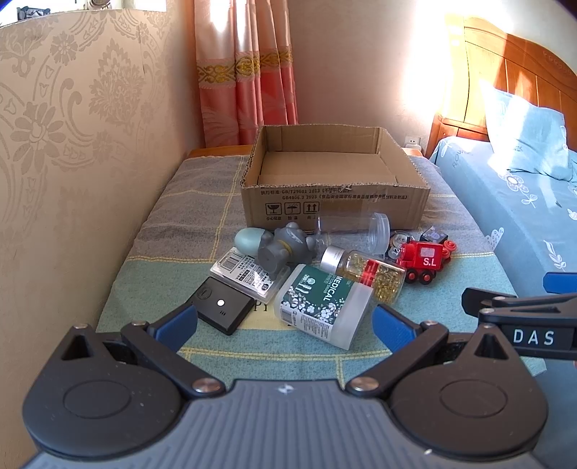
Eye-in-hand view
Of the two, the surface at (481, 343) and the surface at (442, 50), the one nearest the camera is the surface at (481, 343).
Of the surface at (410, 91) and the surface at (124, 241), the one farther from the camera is the surface at (410, 91).
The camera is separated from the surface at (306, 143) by 0.526 m.
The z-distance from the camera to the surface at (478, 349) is 0.066 m.
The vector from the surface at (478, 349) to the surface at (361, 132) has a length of 0.521 m.
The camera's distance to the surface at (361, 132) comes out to 0.507 m.
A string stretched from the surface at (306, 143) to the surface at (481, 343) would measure 0.515 m.
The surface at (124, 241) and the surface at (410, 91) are 1.308 m apart.
